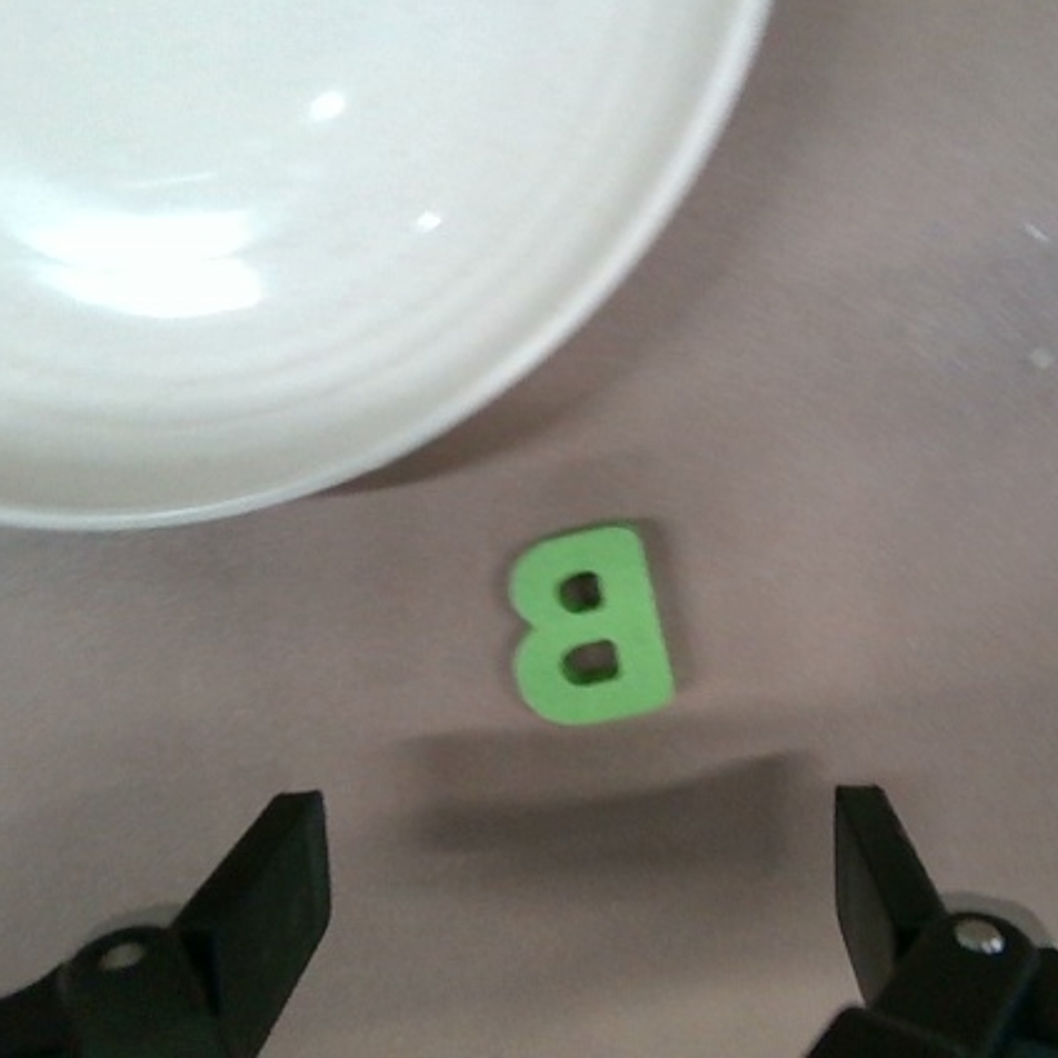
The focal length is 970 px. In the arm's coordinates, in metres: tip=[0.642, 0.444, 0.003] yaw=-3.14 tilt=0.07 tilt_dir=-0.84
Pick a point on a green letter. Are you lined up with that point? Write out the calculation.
Green letter: pixel (591, 656)
Spot straight below the gripper: (581, 807)
Offset right in the picture ≈ 0.002 m
Offset up in the picture ≈ 0.026 m
Picture right, in the arm's axes = (cos(yaw), sin(yaw)) = (cos(-3.14), sin(-3.14)) = (-1.000, -0.002)
Picture up, in the arm's axes = (-sin(yaw), cos(yaw)) = (0.002, -1.000)
Move = offset right × picture right + offset up × picture up = 0.002 × (-1.000, -0.002) + 0.026 × (0.002, -1.000) = (-0.002, -0.026) m
Goal = tip + move = (0.642, 0.444) + (-0.002, -0.026) = (0.640, 0.418) m
Distance to move = √((-0.002)² + (-0.026)²) = 0.026 m
Lined up (within 0.02 m)? 0.026 ≥ 0.02, so no
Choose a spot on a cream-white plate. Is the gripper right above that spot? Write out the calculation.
Cream-white plate: pixel (246, 158)
Spot straight below the gripper: (581, 807)
Offset right in the picture ≈ -0.053 m
Offset up in the picture ≈ 0.110 m
Picture right, in the arm's axes = (cos(yaw), sin(yaw)) = (cos(-3.14), sin(-3.14)) = (-1.000, -0.002)
Picture up, in the arm's axes = (-sin(yaw), cos(yaw)) = (0.002, -1.000)
Move = offset right × picture right + offset up × picture up = -0.053 × (-1.000, -0.002) + 0.110 × (0.002, -1.000) = (0.053, -0.110) m
Goal = tip + move = (0.642, 0.444) + (0.053, -0.110) = (0.695, 0.334) m
Distance to move = √(0.053² + (-0.110)²) = 0.122 m
Lined up (within 0.02 m)? 0.122 ≥ 0.02, so no
